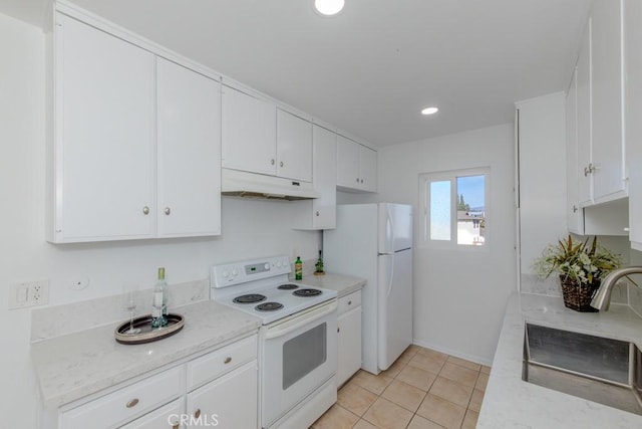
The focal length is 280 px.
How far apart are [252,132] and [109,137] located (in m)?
0.83

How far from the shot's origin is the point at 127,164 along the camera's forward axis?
53.9 inches

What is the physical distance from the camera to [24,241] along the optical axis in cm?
130

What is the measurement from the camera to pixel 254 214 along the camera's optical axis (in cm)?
233

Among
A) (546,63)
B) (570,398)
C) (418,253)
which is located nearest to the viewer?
(570,398)

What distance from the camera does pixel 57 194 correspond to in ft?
3.86

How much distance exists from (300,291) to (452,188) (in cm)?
202

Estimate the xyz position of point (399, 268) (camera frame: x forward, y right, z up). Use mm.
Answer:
(2725, 779, -536)

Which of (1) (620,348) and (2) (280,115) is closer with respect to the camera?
(1) (620,348)

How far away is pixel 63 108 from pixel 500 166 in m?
3.22

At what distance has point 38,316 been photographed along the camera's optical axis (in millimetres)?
1315

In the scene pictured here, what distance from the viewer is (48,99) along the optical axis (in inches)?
51.2

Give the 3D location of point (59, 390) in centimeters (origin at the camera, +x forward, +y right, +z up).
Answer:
(95, -90, -60)

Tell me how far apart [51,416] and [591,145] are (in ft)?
8.14

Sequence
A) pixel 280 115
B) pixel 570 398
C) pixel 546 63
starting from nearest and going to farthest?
pixel 570 398 < pixel 546 63 < pixel 280 115

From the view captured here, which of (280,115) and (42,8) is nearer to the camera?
(42,8)

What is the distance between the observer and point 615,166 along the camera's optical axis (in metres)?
0.90

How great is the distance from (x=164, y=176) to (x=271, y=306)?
3.30ft

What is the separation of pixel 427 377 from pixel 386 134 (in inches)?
94.8

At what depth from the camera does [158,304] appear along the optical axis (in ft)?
4.74

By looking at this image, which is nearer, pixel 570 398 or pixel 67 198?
pixel 570 398

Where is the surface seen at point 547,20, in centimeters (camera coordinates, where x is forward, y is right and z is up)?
(127, 104, 89)

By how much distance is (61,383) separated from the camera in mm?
986
